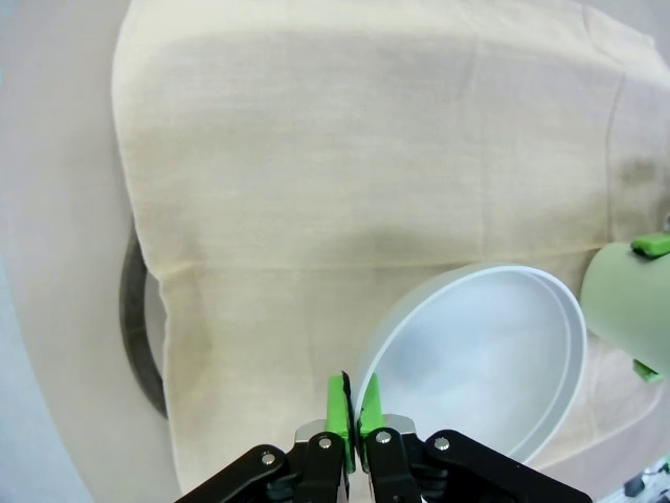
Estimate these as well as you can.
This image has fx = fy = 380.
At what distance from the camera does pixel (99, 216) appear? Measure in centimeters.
18.0
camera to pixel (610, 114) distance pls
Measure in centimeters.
22.5
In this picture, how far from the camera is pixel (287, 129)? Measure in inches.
7.3
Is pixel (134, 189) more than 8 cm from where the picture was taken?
yes
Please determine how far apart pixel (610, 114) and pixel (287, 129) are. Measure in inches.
9.9
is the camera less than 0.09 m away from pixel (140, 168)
no
